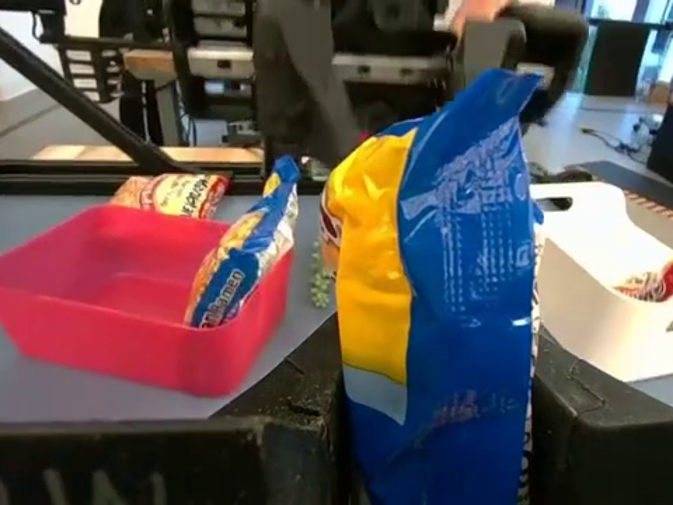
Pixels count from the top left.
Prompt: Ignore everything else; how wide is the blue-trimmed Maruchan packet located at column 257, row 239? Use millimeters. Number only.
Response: 33

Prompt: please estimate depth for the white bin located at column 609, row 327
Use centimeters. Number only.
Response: 31.5

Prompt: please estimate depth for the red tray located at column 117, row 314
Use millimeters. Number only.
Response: 272

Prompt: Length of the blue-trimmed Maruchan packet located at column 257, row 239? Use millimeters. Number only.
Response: 109

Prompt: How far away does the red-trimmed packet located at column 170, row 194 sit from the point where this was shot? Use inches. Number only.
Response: 18.3

